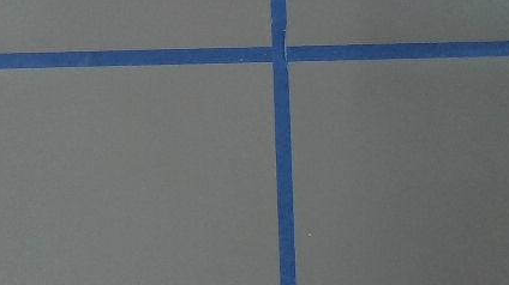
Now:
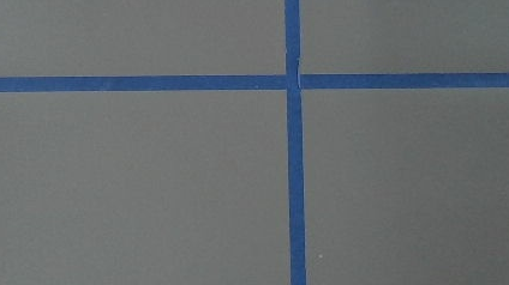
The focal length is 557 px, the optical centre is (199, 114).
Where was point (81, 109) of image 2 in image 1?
[58, 86]
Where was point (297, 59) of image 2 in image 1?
[283, 30]
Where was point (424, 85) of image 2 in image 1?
[416, 55]
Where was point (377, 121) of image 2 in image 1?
[367, 93]
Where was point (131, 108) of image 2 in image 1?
[110, 84]
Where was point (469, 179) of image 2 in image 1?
[464, 152]
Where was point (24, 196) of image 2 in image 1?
[1, 178]
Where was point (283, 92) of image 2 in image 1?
[269, 65]
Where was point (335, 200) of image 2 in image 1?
[324, 176]
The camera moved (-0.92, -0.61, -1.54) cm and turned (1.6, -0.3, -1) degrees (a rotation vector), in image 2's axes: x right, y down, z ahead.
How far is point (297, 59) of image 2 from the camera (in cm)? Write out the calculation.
Match in image 1: (283, 30)
Lens distortion: small
Without the rotation = (283, 30) rotated by (-1.6, 0.3, 1) degrees = (287, 47)
Shift in y = 47 - 59 = -12 px
Pixels from centre = 47 - 114 = -67 px
Depth = (focal length × move down - pixels from centre × move ahead) / shift = (557 × (-0.61) - (-67) × (-1.54)) / (-12) = (-339.77 - 103.18) / (-12) = -442.95 / (-12) = 36.9 cm
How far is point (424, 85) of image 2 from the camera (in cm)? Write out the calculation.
Match in image 1: (416, 55)
Lens distortion: small
Without the rotation = (416, 55) rotated by (-1.6, 0.3, 1) degrees = (420, 74)
Shift in y = 74 - 85 = -11 px
Pixels from centre = 74 - 114 = -40 px
Depth = (focal length × move down - pixels from centre × move ahead) / shift = (557 × (-0.61) - (-40) × (-1.54)) / (-11) = (-339.77 - 61.6) / (-11) = -401.37 / (-11) = 36.5 cm
